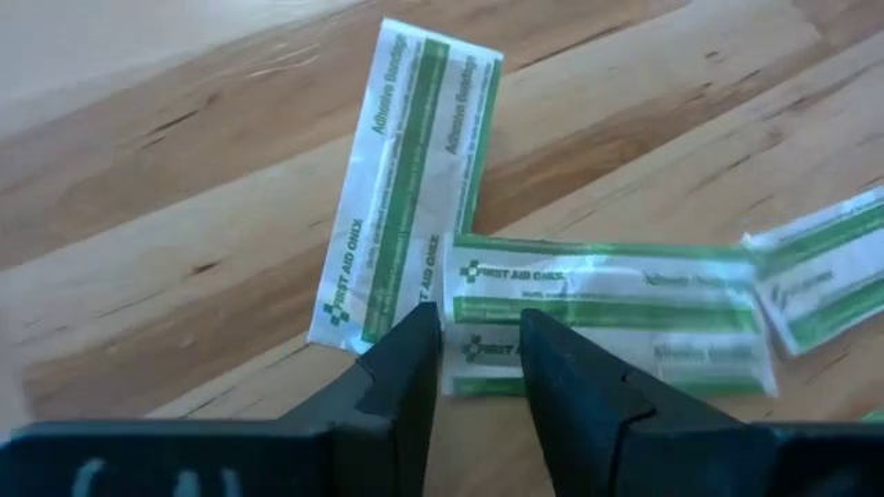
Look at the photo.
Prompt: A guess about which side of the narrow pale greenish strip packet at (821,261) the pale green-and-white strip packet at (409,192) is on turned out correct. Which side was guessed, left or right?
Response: left

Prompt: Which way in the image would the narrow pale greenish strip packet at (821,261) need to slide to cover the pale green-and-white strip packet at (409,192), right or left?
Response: left

